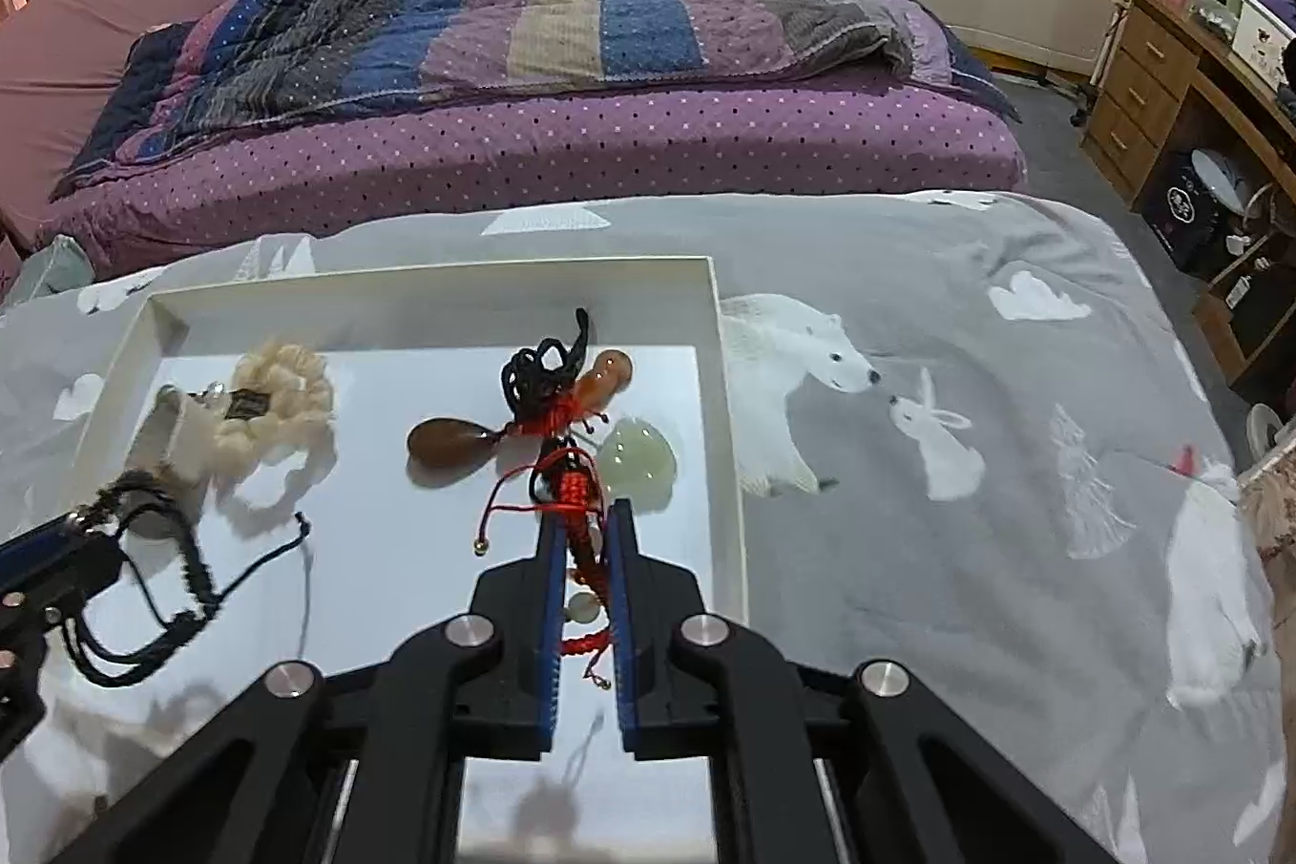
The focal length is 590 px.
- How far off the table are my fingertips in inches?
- Roughly 3.7 inches
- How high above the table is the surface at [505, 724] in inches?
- Roughly 5.9 inches
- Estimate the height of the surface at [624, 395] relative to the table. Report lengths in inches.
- Roughly 0.0 inches
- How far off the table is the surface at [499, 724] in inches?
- Roughly 5.9 inches
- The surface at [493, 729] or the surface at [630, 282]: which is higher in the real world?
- The surface at [493, 729]
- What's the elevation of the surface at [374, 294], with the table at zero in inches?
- Roughly 0.8 inches
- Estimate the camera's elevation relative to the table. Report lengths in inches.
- Roughly 8.7 inches
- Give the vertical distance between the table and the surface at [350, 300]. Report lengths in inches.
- Roughly 0.7 inches
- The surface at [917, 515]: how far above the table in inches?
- Roughly 0.0 inches
